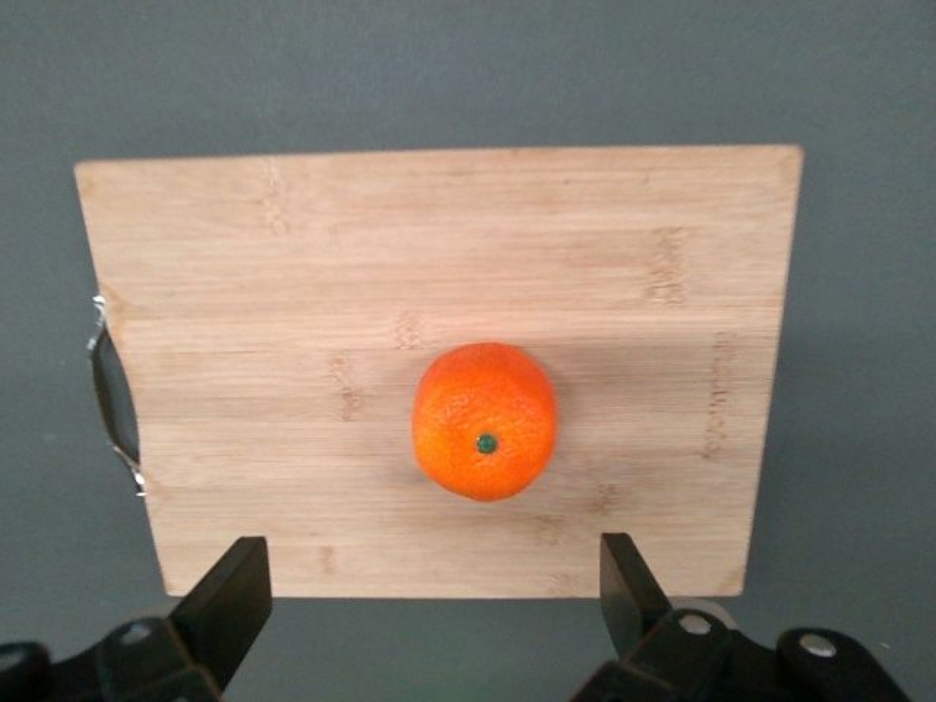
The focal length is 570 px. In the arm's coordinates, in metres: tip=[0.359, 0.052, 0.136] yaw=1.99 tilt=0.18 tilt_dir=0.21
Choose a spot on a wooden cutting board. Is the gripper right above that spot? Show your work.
Wooden cutting board: pixel (284, 293)
Going straight down, the gripper lands at: (454, 460)
Gap right in the image ≈ -0.084 m
Gap up in the image ≈ 0.064 m
Image right, in the arm's axes = (cos(yaw), sin(yaw)) = (cos(1.99), sin(1.99)) = (-0.407, 0.913)
Image up, in the arm's axes = (-sin(yaw), cos(yaw)) = (-0.913, -0.407)
Move = gap right * image right + gap up * image up = -0.084 * (-0.407, 0.913) + 0.064 * (-0.913, -0.407) = (-0.024, -0.103) m
Target = tip + move = (0.359, 0.052) + (-0.024, -0.103) = (0.335, -0.051) m
Distance to move = sqrt((-0.024)^2 + (-0.103)^2) = 0.106 m
Lined up (within 0.02 m)? 0.106 >= 0.02, so no
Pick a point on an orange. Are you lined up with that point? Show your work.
Orange: pixel (486, 401)
Going straight down, the gripper lands at: (454, 460)
Gap right in the image ≈ 0.014 m
Gap up in the image ≈ 0.026 m
Image right, in the arm's axes = (cos(yaw), sin(yaw)) = (cos(1.99), sin(1.99)) = (-0.407, 0.913)
Image up, in the arm's axes = (-sin(yaw), cos(yaw)) = (-0.913, -0.407)
Move = gap right * image right + gap up * image up = 0.014 * (-0.407, 0.913) + 0.026 * (-0.913, -0.407) = (-0.029, 0.002) m
Target = tip + move = (0.359, 0.052) + (-0.029, 0.002) = (0.330, 0.054) m
Distance to move = sqrt((-0.029)^2 + 0.002^2) = 0.029 m
Lined up (within 0.02 m)? 0.029 >= 0.02, so no
